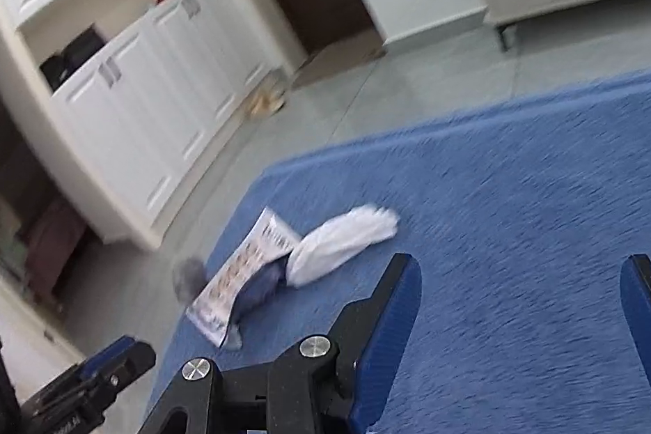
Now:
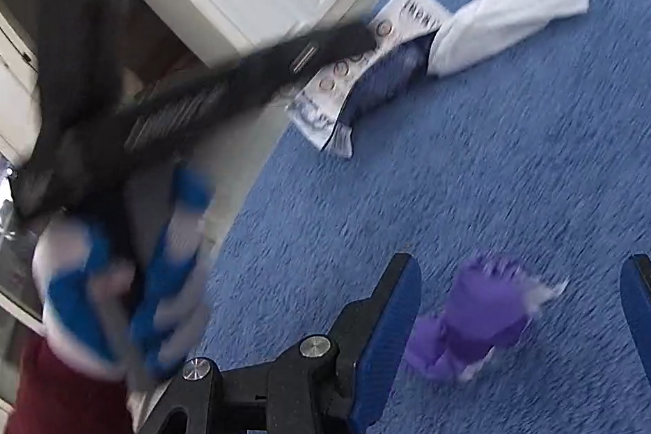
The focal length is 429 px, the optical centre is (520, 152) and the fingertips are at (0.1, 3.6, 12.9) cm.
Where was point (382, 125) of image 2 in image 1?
[261, 324]
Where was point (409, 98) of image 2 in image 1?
[278, 303]
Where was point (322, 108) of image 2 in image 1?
[214, 311]
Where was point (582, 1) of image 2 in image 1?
[390, 229]
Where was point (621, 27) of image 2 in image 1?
[419, 246]
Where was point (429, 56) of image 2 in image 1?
[287, 272]
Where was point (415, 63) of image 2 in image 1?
[278, 277]
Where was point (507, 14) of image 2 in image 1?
[338, 243]
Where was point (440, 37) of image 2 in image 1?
[293, 259]
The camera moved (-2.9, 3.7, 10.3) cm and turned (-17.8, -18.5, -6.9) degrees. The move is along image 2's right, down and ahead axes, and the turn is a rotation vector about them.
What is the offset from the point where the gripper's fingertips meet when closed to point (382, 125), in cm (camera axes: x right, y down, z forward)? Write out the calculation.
Same point in image 1: (261, 324)
Lens distortion: too large to triangulate
Depth ~ 28.1 cm
Right of the camera ~ -9.4 cm
Down from the camera ~ -1.8 cm
From the fingertips = (right, down, depth) - fingertips = (-9.4, -1.8, 28.1) - (0.1, 3.6, 12.9) = (-9.5, -5.4, 15.2) cm
Between the fingers? no
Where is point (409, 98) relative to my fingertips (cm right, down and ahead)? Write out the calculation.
Same point in image 1: (278, 303)
Lens distortion: too large to triangulate
Depth ~ 28.4 cm
Right of the camera ~ -7.6 cm
Down from the camera ~ -3.7 cm
From the fingertips = (right, down, depth) - fingertips = (-7.6, -3.7, 28.4) - (0.1, 3.6, 12.9) = (-7.7, -7.3, 15.5) cm
Between the fingers? no
